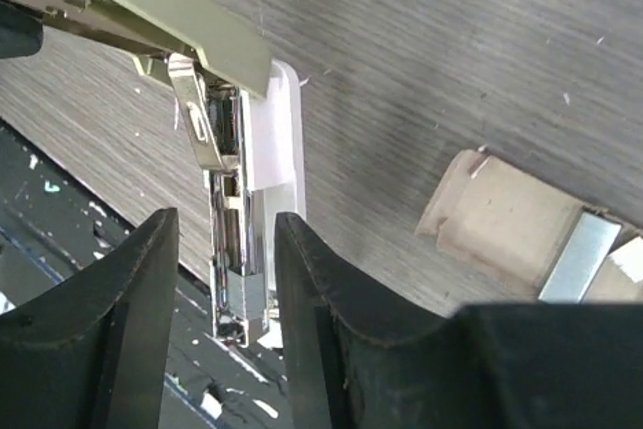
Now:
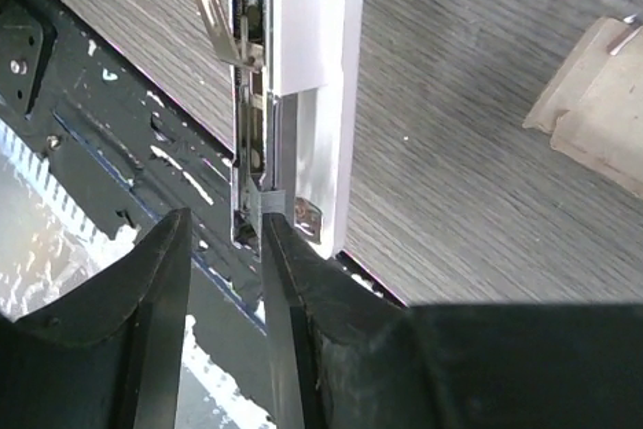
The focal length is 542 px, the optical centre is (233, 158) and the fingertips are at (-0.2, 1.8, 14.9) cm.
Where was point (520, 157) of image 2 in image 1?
[415, 256]
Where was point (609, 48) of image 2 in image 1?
[470, 171]
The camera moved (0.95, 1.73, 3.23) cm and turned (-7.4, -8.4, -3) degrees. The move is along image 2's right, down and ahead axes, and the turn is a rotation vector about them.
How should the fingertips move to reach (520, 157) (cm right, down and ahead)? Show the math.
In image 1: (415, 256)
Lens distortion: small
With the camera's turn undone = (415, 256) rotated by (7.4, 8.4, 3) degrees = (501, 201)
Shift in y = 201 − 157 = 44 px
Pixels from centre = 201 − 158 = 43 px
Depth = (focal length × move down − pixels from centre × move ahead) / shift = (542 × 1.73 − 43 × 3.23) / 44 = (937.66 − 138.89) / 44 = 798.77 / 44 = 18.2 cm
Right of the camera = (x − centre x) × depth / focal length = (520 − 233) × 18.2 / 542 = 9.6 cm
Down from the camera = (y − centre y) × depth / focal length = (157 − 158) × 18.2 / 542 = 0.0 cm
Offset = (right, down, depth) − fingertips = (9.6, 0.0, 18.2) − (-0.2, 1.8, 14.9) = (9.8, -1.8, 3.3) cm
If I closed now, would that point be between the fingertips? no
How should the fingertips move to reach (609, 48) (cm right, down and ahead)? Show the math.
In image 1: (470, 171)
Lens distortion: small
With the camera's turn undone = (470, 171) rotated by (7.4, 8.4, 3) degrees = (574, 115)
Shift in y = 115 − 48 = 67 px
Pixels from centre = 115 − 158 = -43 px
Depth = (focal length × move down − pixels from centre × move ahead) / shift = (542 × 1.73 − (-43) × 3.23) / 67 = (937.66 − (-138.89)) / 67 = 1076.55 / 67 = 16.1 cm
Right of the camera = (x − centre x) × depth / focal length = (609 − 233) × 16.1 / 542 = 11.2 cm
Down from the camera = (y − centre y) × depth / focal length = (48 − 158) × 16.1 / 542 = -3.3 cm
Offset = (right, down, depth) − fingertips = (11.2, -3.3, 16.1) − (-0.2, 1.8, 14.9) = (11.4, -5.1, 1.2) cm
If I closed now, would that point be between the fingertips? no
